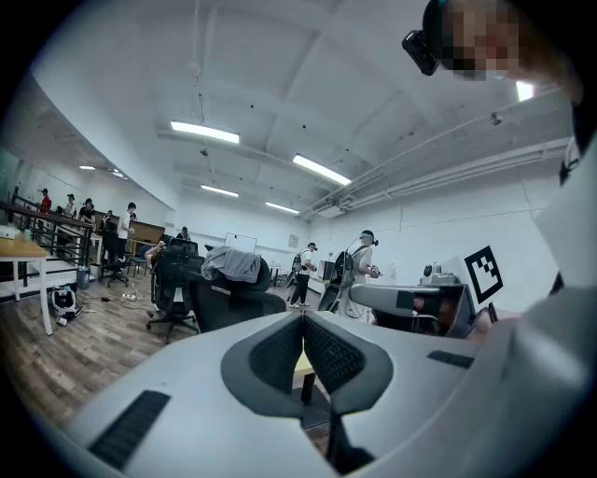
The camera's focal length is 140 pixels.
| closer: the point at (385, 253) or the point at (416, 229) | The point at (416, 229) |
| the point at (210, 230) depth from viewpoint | 4.91 m |
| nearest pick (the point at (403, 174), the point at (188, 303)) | The point at (188, 303) |
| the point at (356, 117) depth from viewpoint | 2.06 m |
